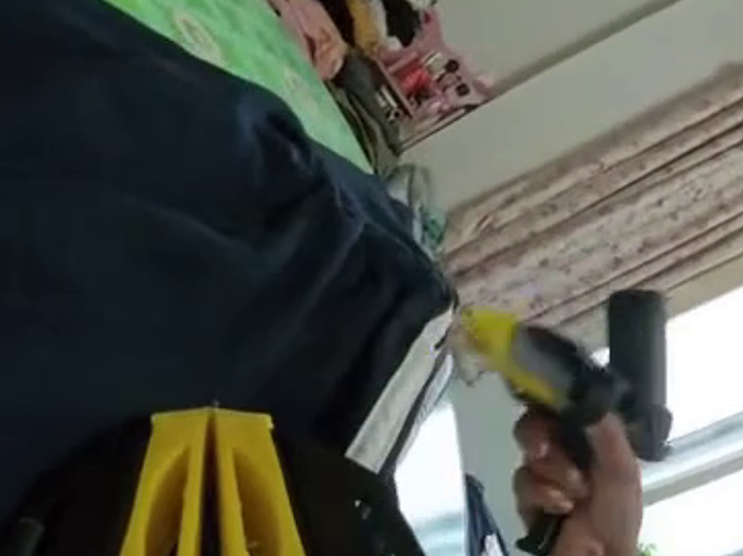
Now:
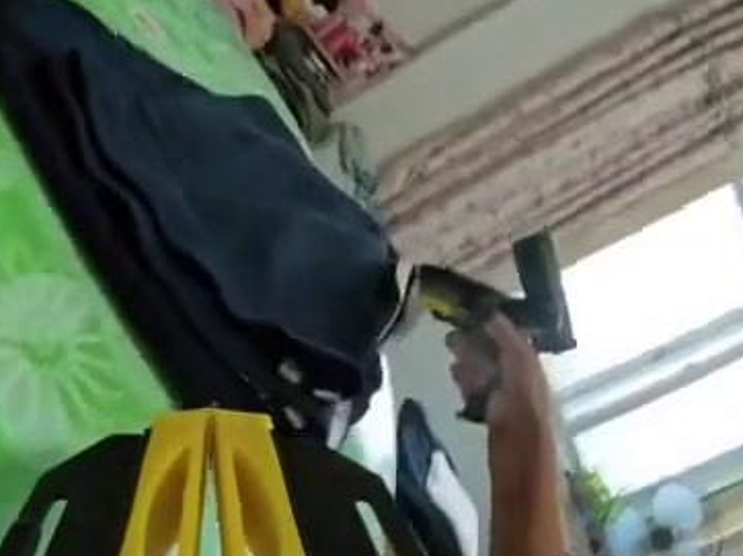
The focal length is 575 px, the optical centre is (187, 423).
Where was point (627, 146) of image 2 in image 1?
[710, 208]
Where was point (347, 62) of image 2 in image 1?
[420, 100]
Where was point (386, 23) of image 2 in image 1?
[462, 61]
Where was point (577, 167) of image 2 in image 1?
[658, 227]
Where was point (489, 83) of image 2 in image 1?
[569, 131]
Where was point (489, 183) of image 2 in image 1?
[566, 239]
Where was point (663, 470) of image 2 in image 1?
[718, 552]
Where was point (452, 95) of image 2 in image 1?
[529, 142]
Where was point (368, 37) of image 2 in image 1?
[443, 75]
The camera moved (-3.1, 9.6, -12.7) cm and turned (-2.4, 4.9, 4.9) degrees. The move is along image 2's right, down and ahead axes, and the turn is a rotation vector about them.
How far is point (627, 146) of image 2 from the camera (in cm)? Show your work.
Same point in image 1: (710, 208)
Lens distortion: too large to triangulate
Depth ~ 194.0 cm
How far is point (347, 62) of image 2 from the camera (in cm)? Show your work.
Same point in image 1: (420, 100)
Lens distortion: too large to triangulate
Depth ~ 235.6 cm
